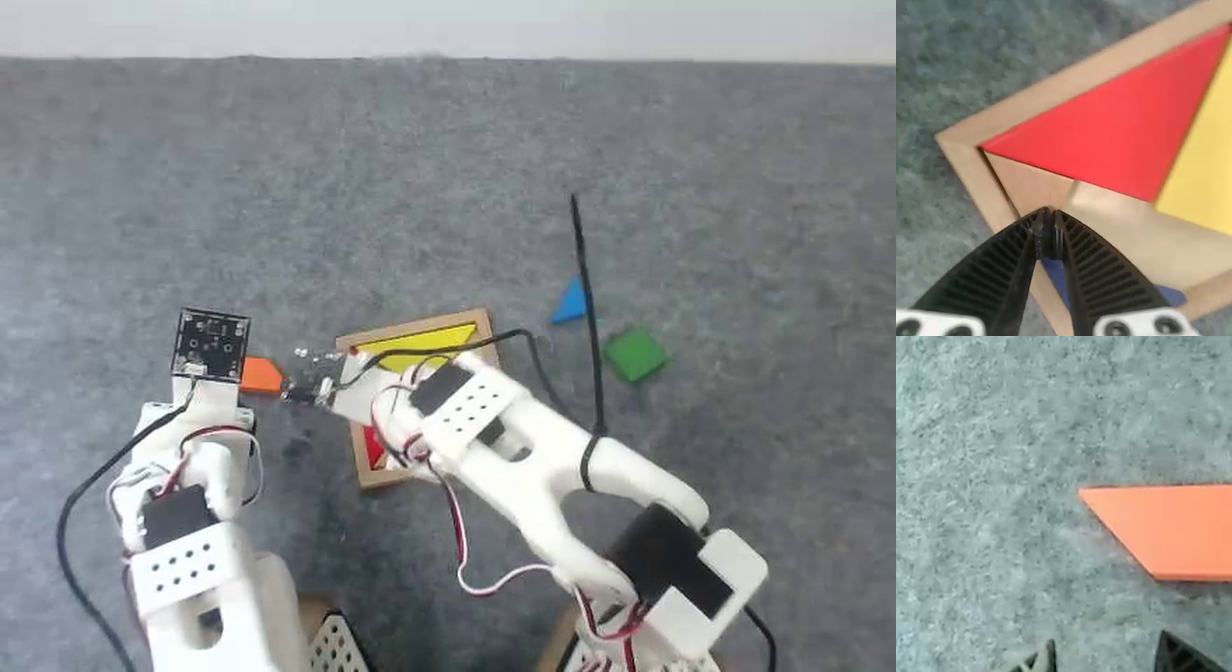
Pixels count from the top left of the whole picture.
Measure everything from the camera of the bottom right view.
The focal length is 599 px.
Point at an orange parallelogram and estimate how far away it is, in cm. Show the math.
Position in the image: (1211, 532)
Edge pixels: (1210, 581), (1211, 484)
Size in pixels = √((1211 − 1210)² + (581 − 484)²) = 97 px
Physical size ≈ 2.5 cm
Depth = focal length × physical size ÷ size in pixels = 599 × 2.5 ÷ 97 = 15.4 cm
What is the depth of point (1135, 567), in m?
0.163
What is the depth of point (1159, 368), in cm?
17.5
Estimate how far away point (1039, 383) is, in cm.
18.7
